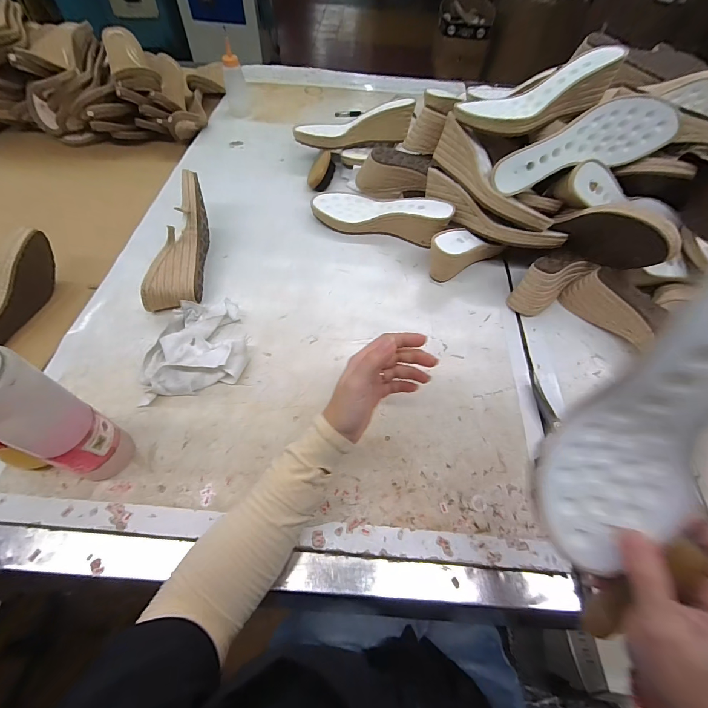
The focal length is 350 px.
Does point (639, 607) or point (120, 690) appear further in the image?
point (639, 607)

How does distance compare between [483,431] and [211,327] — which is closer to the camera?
[483,431]

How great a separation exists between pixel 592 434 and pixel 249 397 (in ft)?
1.175

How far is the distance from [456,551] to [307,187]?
651 millimetres

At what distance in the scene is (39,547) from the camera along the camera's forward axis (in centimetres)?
36.2

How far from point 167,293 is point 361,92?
0.815 meters

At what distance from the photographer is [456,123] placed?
1.779 ft

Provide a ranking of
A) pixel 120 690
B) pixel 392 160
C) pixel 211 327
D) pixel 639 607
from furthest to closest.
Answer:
pixel 392 160 > pixel 211 327 > pixel 639 607 > pixel 120 690

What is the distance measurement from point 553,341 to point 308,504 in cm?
41.9

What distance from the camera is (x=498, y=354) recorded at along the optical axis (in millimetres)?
499

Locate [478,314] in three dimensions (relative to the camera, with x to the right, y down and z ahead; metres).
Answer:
(0.193, -0.061, 0.537)

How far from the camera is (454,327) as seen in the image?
51.9 centimetres

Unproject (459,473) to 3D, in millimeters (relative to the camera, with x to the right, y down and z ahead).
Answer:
(123, 139, 402)

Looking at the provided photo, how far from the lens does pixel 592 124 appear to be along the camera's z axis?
19.41 inches

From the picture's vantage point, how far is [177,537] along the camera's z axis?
0.353 meters

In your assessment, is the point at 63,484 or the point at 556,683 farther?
the point at 556,683

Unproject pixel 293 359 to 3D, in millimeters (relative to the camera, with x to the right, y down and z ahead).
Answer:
(-83, 8, 473)

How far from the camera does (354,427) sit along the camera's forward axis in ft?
1.058

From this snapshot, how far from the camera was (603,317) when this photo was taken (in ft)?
1.654

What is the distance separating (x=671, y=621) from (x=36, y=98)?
4.041ft

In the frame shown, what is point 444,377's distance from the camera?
46.7cm

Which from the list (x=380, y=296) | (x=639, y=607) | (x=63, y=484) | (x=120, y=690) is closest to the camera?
(x=120, y=690)

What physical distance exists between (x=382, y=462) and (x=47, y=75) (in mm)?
989
